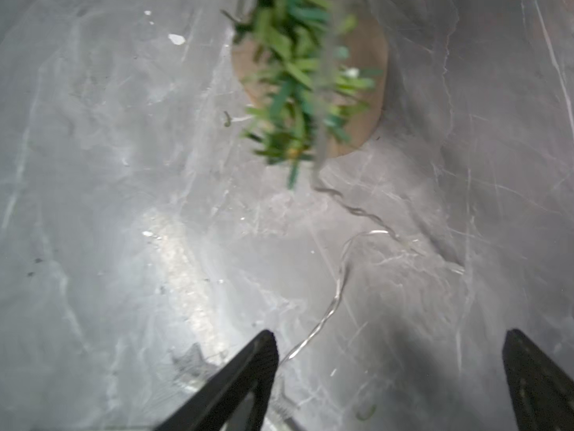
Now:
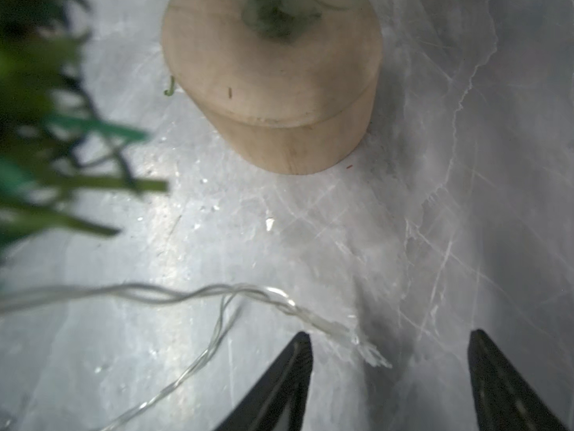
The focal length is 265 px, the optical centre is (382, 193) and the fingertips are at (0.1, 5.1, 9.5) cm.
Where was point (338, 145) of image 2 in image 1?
[366, 125]
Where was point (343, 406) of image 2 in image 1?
[430, 300]
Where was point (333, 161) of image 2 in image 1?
[365, 137]
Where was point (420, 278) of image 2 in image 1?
[455, 201]
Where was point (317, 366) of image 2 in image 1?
[403, 279]
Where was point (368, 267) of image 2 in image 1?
[416, 203]
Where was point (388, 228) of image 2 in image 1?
[421, 173]
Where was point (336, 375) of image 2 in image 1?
[418, 281]
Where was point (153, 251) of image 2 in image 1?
[262, 237]
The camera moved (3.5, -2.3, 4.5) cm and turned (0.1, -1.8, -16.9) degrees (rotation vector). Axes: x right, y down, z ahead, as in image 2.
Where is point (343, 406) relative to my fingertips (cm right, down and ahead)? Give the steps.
Match in image 1: (430, 300)
Lens distortion: small
Corrected for the turn = (430, 300) rotated by (-0.1, 1.8, 16.9) degrees = (405, 312)
Shift in y = 312 - 406 = -94 px
Pixels from centre = 312 - 193 = 119 px
Depth = (focal length * move down - pixels from centre * move ahead) / shift = (265 * (-2.3) - 119 * 4.5) / (-94) = (-609.5 - 535.5) / (-94) = -1145 / (-94) = 12.2 cm
Right of the camera ≈ -1.8 cm
Down from the camera ≈ 9.2 cm
Offset = (right, down, depth) - fingertips = (-1.8, 9.2, 12.2) - (0.1, 5.1, 9.5) = (-1.9, 4.1, 2.7) cm
Is that point where the fingertips would close? no
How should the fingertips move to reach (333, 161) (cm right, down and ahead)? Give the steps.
Match in image 1: (365, 137)
Lens distortion: small
Corrected for the turn = (365, 137) rotated by (-0.1, 1.8, 16.9) degrees = (390, 136)
Shift in x = 390 - 333 = 57 px
Pixels from centre = 390 - 382 = 8 px
Depth = (focal length * move right - pixels from centre * move ahead) / shift = (265 * 3.5 - 8 * 4.5) / 57 = (927.5 - 36) / 57 = 891.5 / 57 = 15.6 cm
Right of the camera = (x - centre x) * depth / focal length = (333 - 382) * 15.6 / 265 = -2.9 cm
Down from the camera = (y - centre y) * depth / focal length = (161 - 193) * 15.6 / 265 = -1.9 cm
Offset = (right, down, depth) - fingertips = (-2.9, -1.9, 15.6) - (0.1, 5.1, 9.5) = (-3.0, -7.0, 6.1) cm
Is that point where the fingertips would close? no
